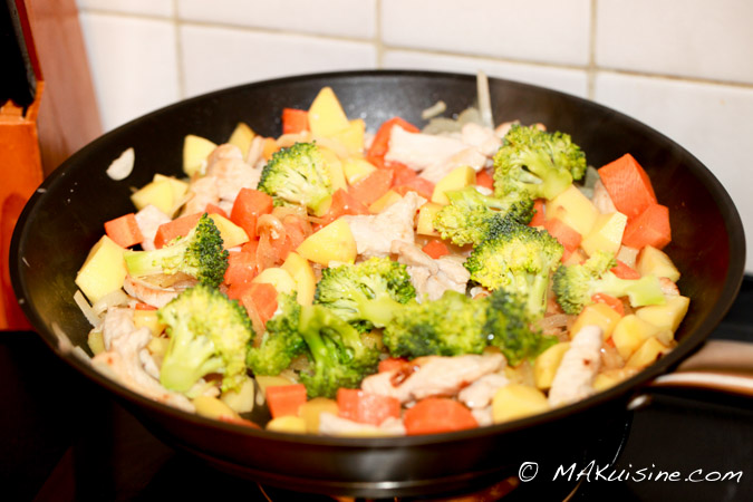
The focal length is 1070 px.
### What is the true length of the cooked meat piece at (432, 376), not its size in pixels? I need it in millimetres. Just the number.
52

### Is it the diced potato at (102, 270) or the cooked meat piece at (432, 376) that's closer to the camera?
cooked meat piece

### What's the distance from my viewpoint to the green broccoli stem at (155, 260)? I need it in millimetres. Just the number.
452

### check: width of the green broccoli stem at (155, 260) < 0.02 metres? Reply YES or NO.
YES

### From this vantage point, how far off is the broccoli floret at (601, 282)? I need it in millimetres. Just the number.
433

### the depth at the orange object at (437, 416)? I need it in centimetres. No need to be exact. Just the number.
38

